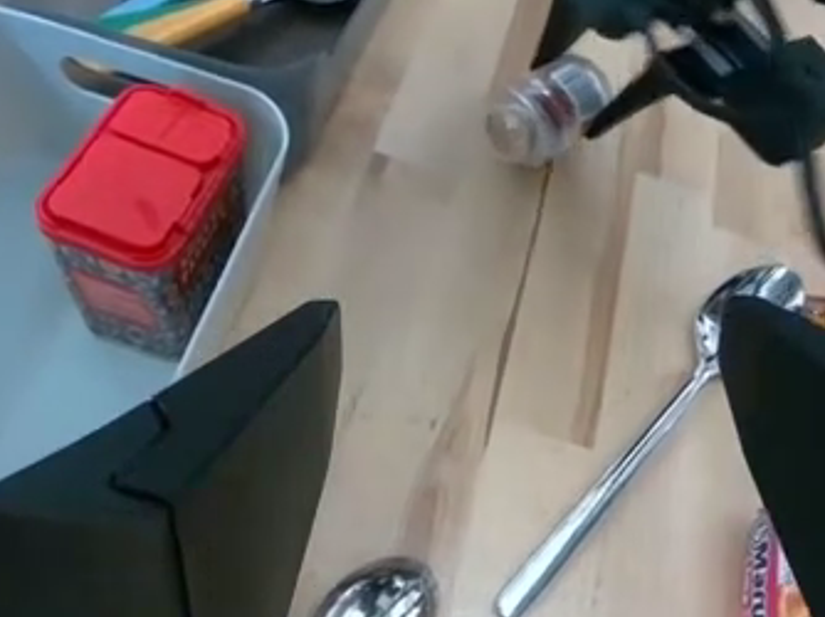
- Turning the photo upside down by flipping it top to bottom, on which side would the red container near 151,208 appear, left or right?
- Left.
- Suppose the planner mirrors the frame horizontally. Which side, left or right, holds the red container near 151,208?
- Right.
